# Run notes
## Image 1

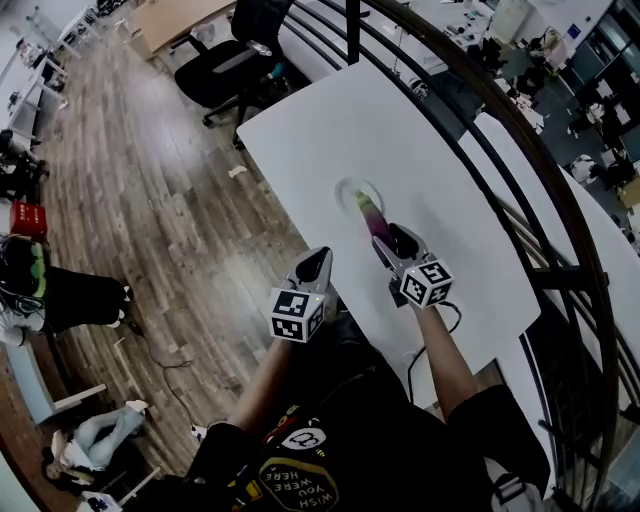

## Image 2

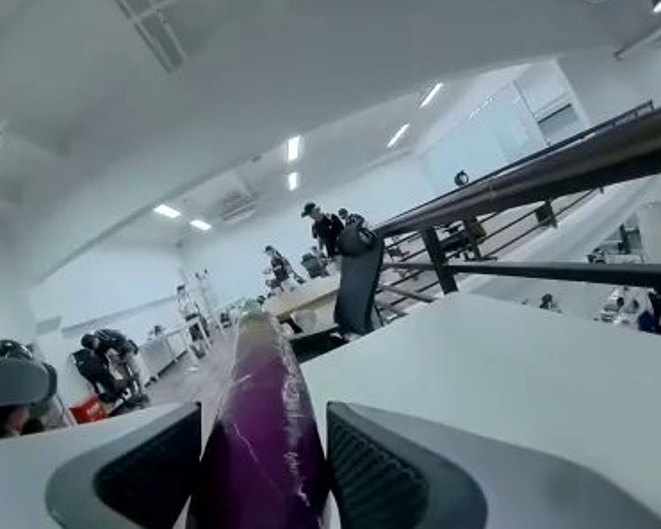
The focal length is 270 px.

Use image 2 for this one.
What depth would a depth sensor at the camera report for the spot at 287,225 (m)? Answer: 4.94 m
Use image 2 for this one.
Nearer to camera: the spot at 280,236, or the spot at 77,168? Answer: The spot at 77,168
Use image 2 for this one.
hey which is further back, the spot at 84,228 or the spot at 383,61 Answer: The spot at 383,61
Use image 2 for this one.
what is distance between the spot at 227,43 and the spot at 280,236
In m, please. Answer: 3.31 m
